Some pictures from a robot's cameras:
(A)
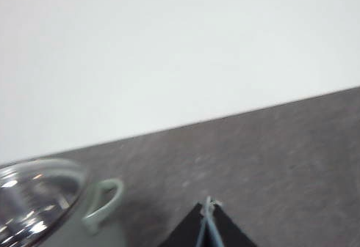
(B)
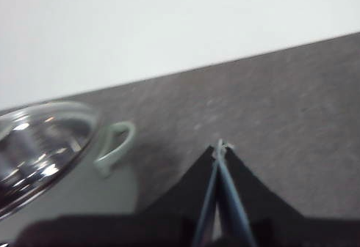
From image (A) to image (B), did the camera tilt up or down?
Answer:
down
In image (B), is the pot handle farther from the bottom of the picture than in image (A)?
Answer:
yes
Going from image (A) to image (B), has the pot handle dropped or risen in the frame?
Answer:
risen
